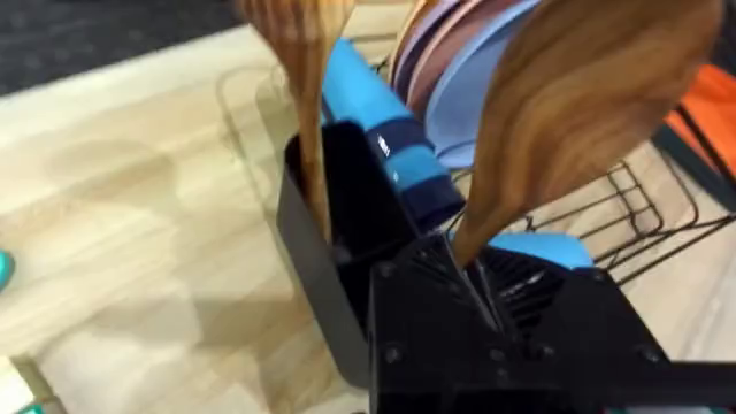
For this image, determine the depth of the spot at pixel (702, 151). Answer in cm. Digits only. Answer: 55.2
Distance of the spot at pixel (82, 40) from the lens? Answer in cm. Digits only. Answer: 126.5
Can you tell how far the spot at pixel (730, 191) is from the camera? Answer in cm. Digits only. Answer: 55.2
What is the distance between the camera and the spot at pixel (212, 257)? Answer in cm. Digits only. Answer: 31.2
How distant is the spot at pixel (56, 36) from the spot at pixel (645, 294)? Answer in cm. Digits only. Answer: 157.8
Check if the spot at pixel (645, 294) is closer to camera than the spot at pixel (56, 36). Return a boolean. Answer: true
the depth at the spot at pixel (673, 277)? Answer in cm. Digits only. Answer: 47.0
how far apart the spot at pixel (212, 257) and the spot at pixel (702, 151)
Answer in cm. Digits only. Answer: 61.8
